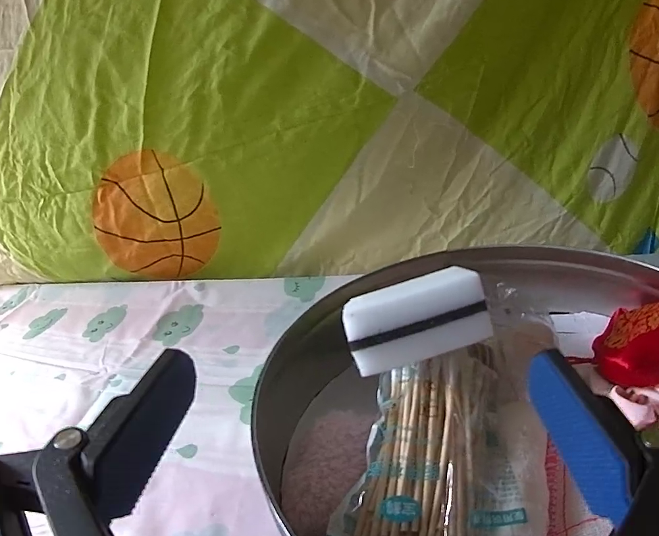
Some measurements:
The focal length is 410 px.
Could you estimate how far the metal basin @ [267, 421] is from the camera (cm)?
16.9

Quick one: depth of the skewer packet @ [425, 454] (cm)?
14.0

What distance is the white sponge @ [417, 319] from the camera at (cm)?
15.4

How far does the camera sit from the point at [542, 135] (cm)?
32.5

What distance is there between the skewer packet @ [425, 454] and the metal basin @ [267, 421] (cm)?
7.0

depth of the point at [306, 118]
Answer in cm.
31.9

Say whether the point at [422, 22] is located less than 10 cm from the camera that shot this.
No

